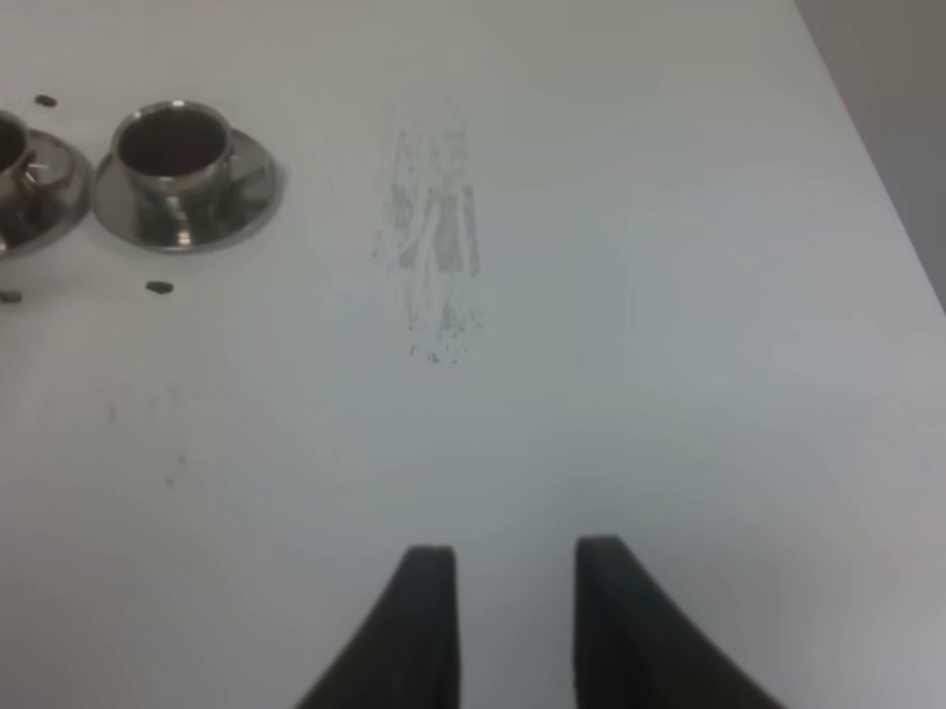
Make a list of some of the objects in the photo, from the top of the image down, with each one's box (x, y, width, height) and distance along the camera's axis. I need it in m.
metal cup: [111, 100, 123, 133]; 0.461 m
metal saucer: [92, 130, 189, 123]; 0.469 m
metal saucer: [0, 130, 92, 128]; 0.458 m

